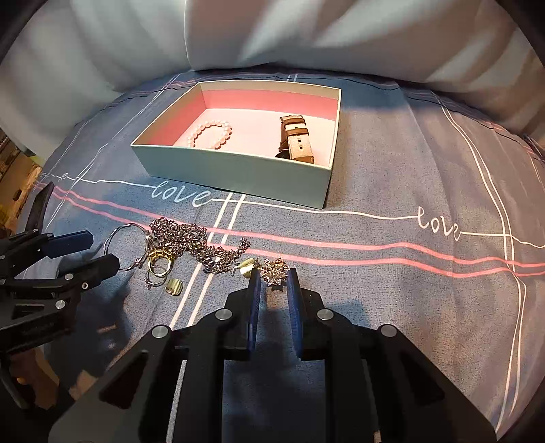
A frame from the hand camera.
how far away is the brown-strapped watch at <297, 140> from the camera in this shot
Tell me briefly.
The distance from the camera to the brown-strapped watch at <297, 140> is 15.0cm.
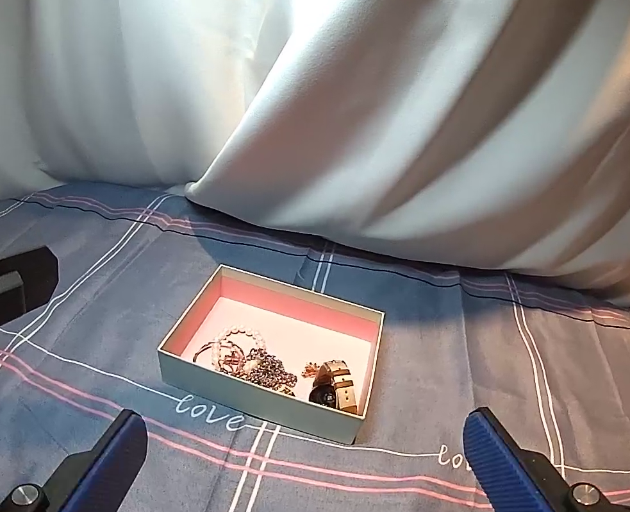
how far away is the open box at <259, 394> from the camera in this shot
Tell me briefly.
The distance from the camera to the open box at <259, 394> is 33.0cm.
